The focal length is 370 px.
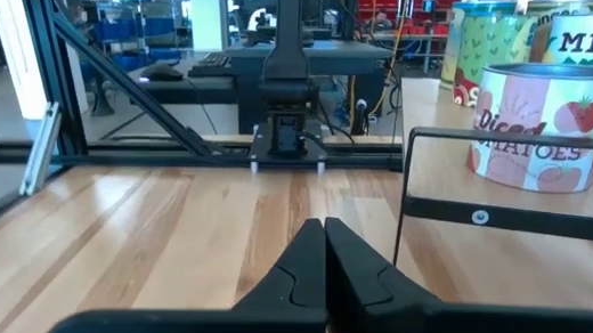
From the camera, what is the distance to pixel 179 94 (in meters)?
0.995

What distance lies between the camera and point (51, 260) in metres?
0.367

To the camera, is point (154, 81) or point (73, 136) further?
point (154, 81)

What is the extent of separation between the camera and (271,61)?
555mm

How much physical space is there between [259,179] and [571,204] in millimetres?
429

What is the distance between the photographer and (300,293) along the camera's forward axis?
0.061 metres

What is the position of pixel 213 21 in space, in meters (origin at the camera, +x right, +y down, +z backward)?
(-0.964, -1.688, -4.233)

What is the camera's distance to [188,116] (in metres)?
1.045

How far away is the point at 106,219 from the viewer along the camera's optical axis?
44.7cm

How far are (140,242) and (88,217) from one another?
10.4cm

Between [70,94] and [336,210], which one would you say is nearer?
[336,210]

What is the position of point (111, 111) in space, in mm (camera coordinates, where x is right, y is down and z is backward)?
(-1807, -539, -3486)

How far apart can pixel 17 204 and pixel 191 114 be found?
23.78 inches

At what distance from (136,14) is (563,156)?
4.693 meters

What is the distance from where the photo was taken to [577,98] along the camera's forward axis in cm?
17.4

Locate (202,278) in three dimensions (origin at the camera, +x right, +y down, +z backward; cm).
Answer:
(-9.1, 10.8, -34.8)

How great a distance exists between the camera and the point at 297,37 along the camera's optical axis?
0.558m

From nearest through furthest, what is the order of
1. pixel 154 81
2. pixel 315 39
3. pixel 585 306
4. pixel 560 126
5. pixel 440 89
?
pixel 560 126 → pixel 585 306 → pixel 440 89 → pixel 154 81 → pixel 315 39

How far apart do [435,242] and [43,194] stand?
0.533 m

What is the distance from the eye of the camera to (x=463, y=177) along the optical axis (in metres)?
0.211

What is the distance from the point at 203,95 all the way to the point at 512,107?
0.912 metres

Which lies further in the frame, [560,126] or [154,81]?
[154,81]

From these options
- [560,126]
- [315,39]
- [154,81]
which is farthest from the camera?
[315,39]
